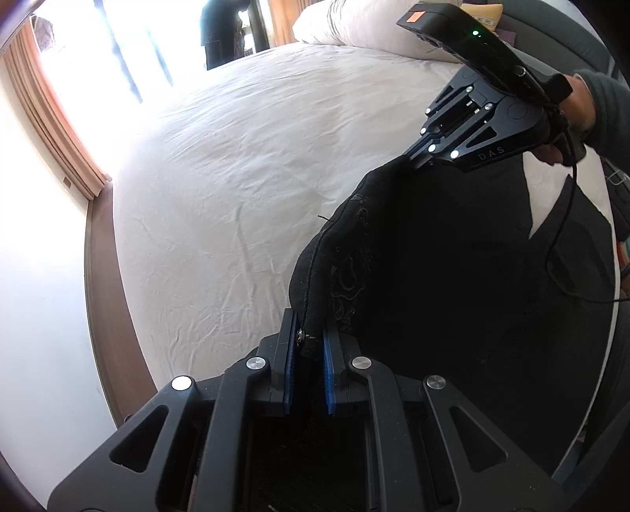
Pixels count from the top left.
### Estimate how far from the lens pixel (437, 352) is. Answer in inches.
6.5 inches from the camera.

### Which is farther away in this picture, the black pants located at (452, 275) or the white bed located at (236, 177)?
That's the white bed.

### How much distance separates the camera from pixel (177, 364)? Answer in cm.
Roughly 19.8 centimetres.

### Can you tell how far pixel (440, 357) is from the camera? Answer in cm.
About 16.1 centimetres from the camera.

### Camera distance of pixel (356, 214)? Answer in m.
Looks like 0.134 metres.

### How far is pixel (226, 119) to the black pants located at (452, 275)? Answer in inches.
Around 21.1 inches, point to point.

